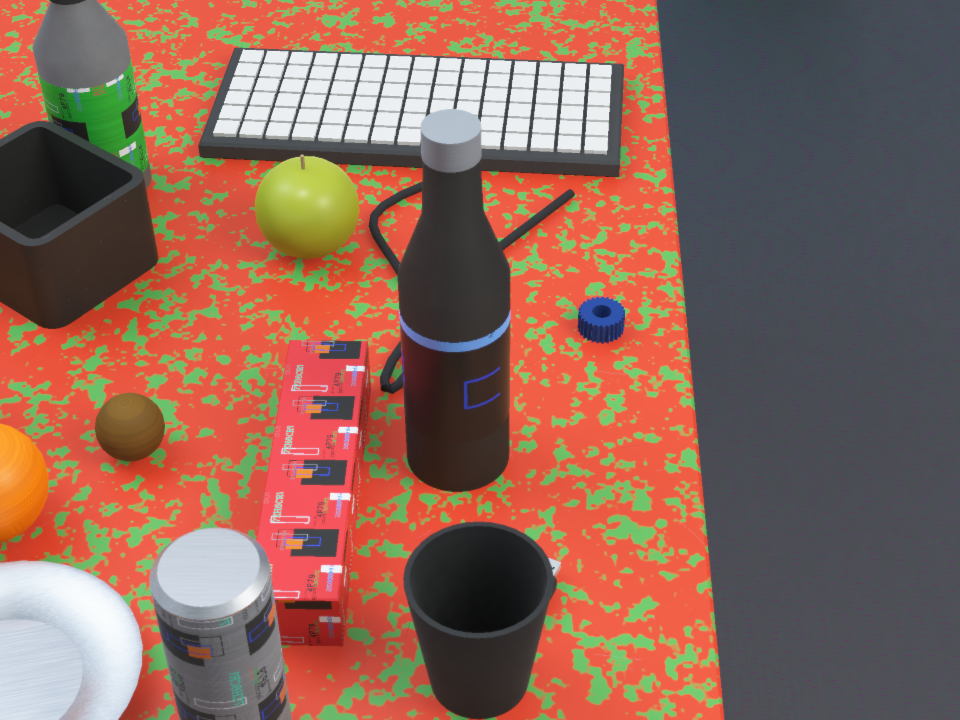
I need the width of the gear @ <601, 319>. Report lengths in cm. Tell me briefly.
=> Looks like 2.9 centimeters.
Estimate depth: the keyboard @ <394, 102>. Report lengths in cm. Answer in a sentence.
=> The depth is 119.6 centimeters.
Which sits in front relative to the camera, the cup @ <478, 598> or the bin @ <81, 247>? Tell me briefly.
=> Should be the cup.
